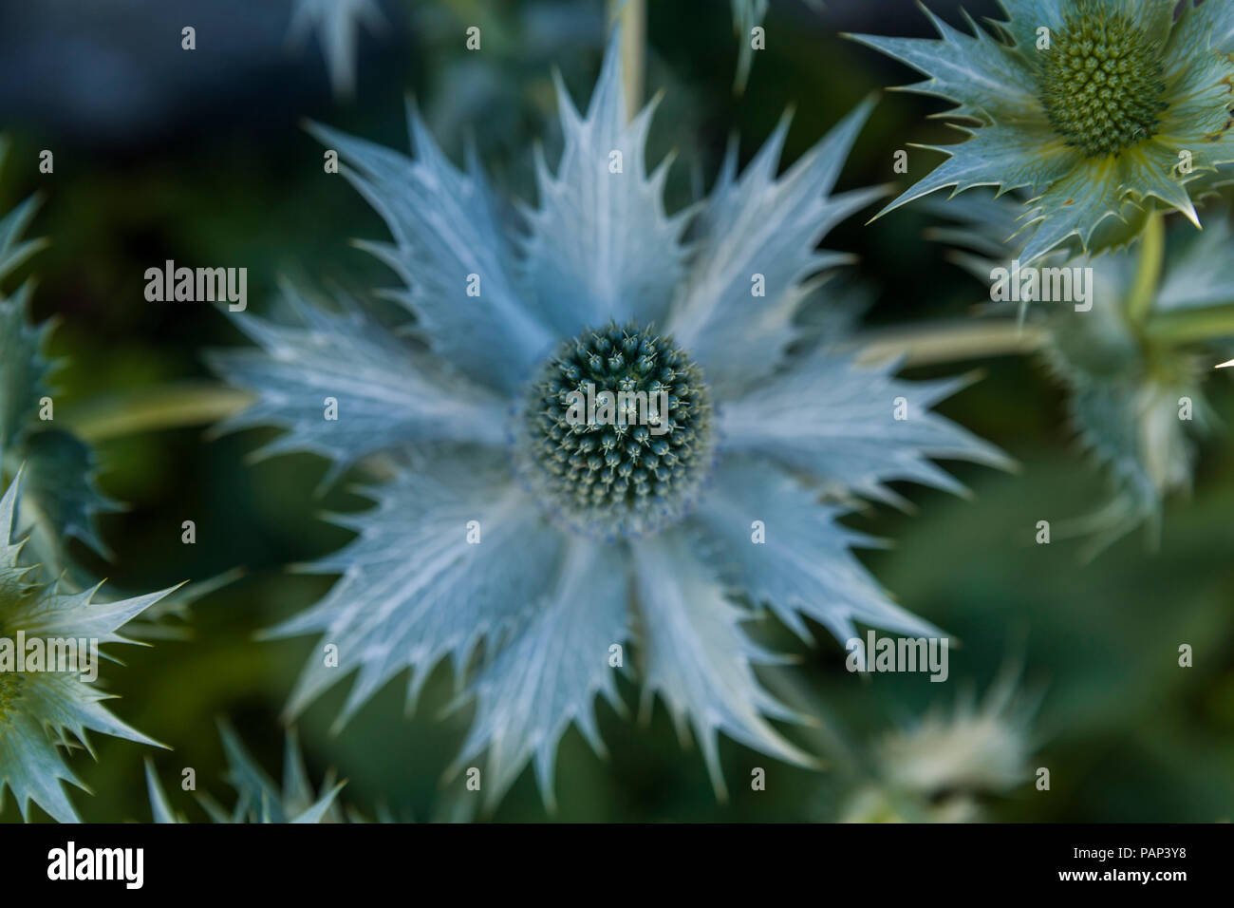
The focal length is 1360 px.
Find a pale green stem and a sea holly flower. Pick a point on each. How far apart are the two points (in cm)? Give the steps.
Pale green stem: at (951, 341), depth ≈ 15.6 cm
Sea holly flower: at (591, 489), depth ≈ 13.5 cm
Difference in the image plane ≈ 4.4 cm
Depth difference = 15.6 − 13.5 = 2.1 cm
Total distance = √(difference in the image plane² + depth difference²) = √(4.4² + 2.1²) = 4.9 cm
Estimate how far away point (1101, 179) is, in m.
0.120
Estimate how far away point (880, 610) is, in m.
0.132
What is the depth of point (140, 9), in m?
0.206
